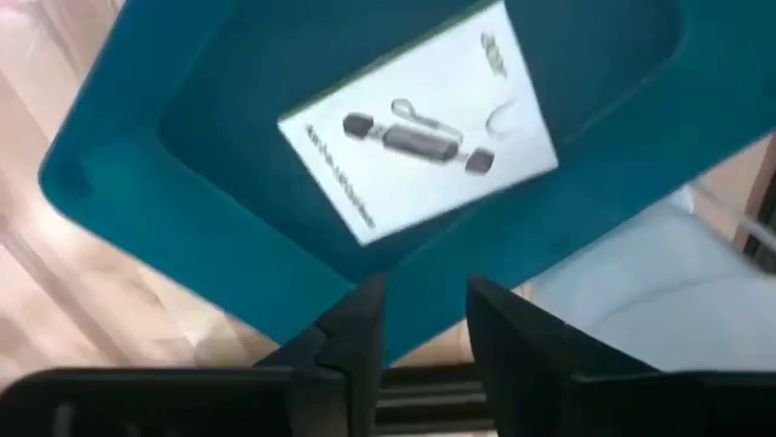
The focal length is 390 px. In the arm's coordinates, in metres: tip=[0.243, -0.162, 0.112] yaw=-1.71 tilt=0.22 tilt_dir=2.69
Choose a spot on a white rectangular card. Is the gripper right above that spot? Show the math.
White rectangular card: at (417, 119)
Spot straight below the gripper: (425, 148)
Gap right in the picture ≈ -0.005 m
Gap up in the picture ≈ 0.015 m
Picture right, in the arm's axes = (cos(yaw), sin(yaw)) = (cos(-1.71), sin(-1.71)) = (-0.139, -0.990)
Picture up, in the arm's axes = (-sin(yaw), cos(yaw)) = (0.990, -0.139)
Move = gap right × picture right + gap up × picture up = -0.005 × (-0.139, -0.990) + 0.015 × (0.990, -0.139) = (0.016, 0.003) m
Target = tip + move = (0.243, -0.162) + (0.016, 0.003) = (0.259, -0.159) m
Length of the move = √(0.016² + 0.003²) = 0.016 m
Lined up (within 0.02 m)? 0.016 < 0.02, so yes
